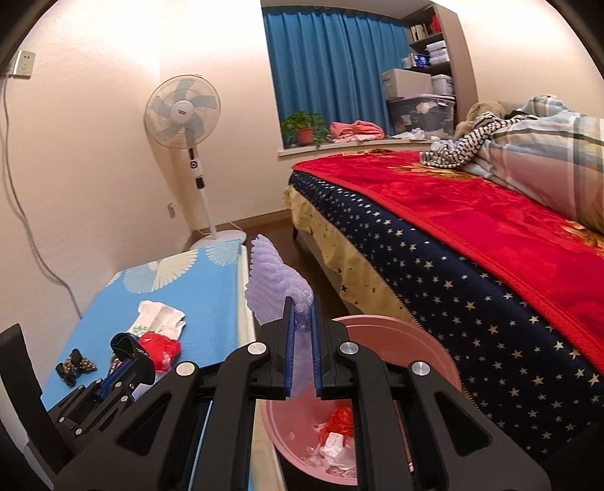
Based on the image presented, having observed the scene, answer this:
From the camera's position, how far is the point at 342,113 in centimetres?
201.7

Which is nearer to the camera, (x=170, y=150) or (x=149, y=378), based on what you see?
(x=149, y=378)

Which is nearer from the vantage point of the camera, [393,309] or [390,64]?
[393,309]

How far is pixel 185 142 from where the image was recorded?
3.680 ft

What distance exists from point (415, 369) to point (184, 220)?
5.386 feet

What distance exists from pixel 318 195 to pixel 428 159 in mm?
482

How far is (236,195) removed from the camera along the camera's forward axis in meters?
1.55

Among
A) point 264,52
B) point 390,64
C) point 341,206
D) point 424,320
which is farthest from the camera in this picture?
point 390,64

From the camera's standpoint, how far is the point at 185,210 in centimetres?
149.1

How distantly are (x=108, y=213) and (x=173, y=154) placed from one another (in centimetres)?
91.3

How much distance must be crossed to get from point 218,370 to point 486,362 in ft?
0.86

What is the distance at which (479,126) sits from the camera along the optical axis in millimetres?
523

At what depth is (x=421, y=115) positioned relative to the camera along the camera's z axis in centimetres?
172.5

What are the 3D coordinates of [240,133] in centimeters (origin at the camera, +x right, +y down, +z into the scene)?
(-40.9, -77.0, 137.9)

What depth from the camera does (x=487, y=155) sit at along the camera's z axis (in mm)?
471

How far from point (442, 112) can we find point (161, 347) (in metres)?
2.55

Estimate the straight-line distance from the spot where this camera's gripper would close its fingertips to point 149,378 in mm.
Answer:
179

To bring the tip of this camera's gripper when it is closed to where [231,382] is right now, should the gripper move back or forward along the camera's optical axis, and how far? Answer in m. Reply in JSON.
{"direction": "back", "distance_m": 0.068}

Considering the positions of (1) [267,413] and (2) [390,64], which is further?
(2) [390,64]

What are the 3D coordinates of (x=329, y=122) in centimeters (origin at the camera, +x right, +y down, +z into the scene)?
(27.0, -123.1, 202.7)

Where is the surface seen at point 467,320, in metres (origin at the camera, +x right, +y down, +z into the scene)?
(0.186, 0.081, 0.202)

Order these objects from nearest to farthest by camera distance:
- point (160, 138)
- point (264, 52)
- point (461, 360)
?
point (461, 360) < point (160, 138) < point (264, 52)

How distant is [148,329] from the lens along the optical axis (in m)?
0.32

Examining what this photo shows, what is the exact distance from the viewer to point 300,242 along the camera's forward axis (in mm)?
1374

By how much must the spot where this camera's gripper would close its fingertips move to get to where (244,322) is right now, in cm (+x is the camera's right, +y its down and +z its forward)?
(-9.4, 8.4, 22.7)

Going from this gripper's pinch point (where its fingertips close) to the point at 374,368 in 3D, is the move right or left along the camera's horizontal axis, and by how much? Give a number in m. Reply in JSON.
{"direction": "right", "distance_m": 0.023}

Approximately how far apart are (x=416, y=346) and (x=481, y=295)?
144 millimetres
